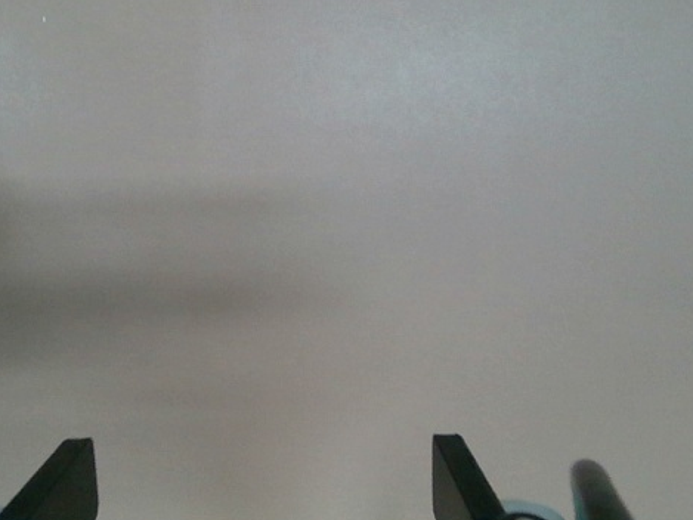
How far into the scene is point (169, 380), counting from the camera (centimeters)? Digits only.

62.5

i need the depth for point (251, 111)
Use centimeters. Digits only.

56.1

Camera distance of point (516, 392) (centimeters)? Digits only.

64.8

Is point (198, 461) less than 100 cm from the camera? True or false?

True

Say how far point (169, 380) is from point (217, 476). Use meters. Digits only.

0.129

